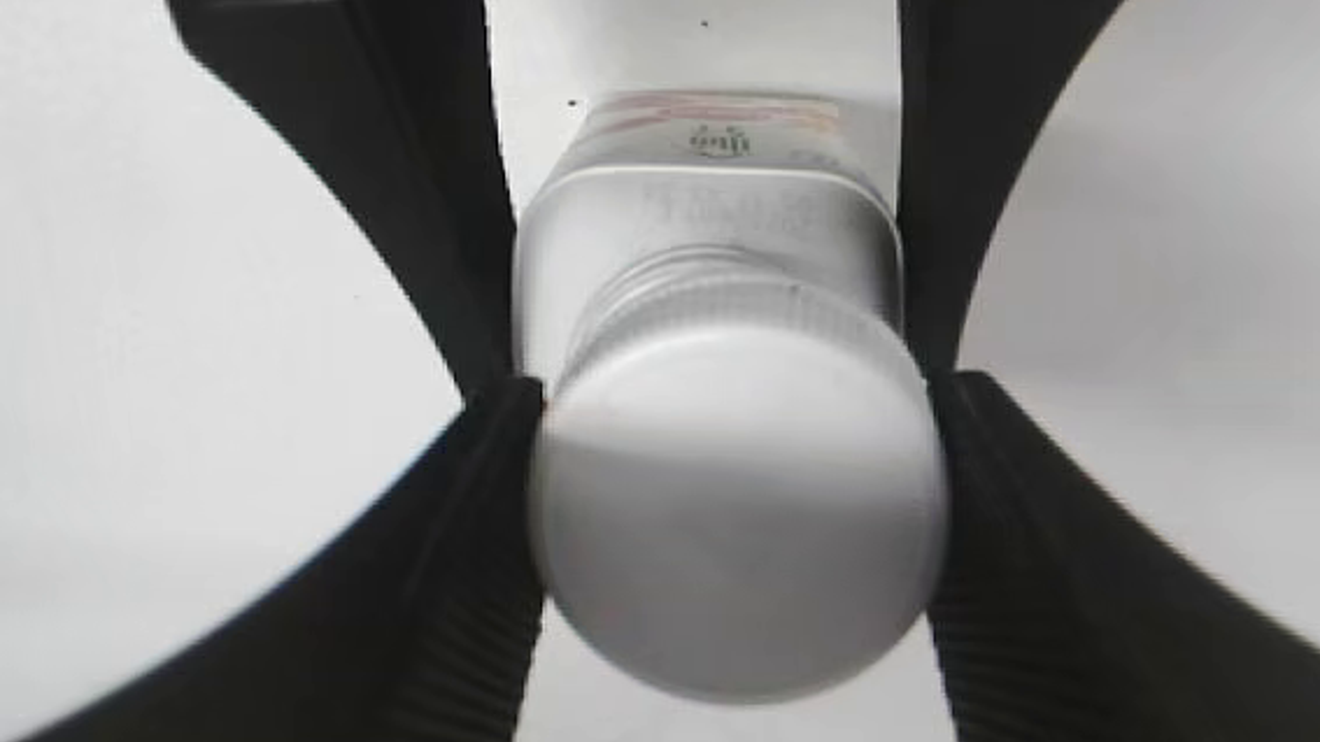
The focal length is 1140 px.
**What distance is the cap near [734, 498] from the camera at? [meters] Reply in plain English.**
From where the picture was taken, the cap near [734, 498] is about 0.101m away.

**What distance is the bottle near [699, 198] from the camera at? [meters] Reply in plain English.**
From where the picture was taken, the bottle near [699, 198] is about 0.160m away.

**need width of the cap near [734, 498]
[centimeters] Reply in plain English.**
Measured across, the cap near [734, 498] comes to 3.8cm.

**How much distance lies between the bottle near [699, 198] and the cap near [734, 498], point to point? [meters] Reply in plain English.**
The segment joining the bottle near [699, 198] and the cap near [734, 498] has a length of 0.065m.

